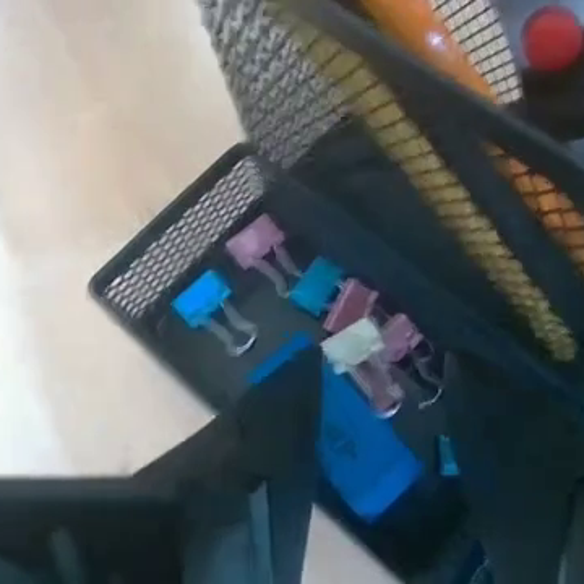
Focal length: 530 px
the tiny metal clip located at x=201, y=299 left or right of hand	left
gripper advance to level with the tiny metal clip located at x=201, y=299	4.4 cm
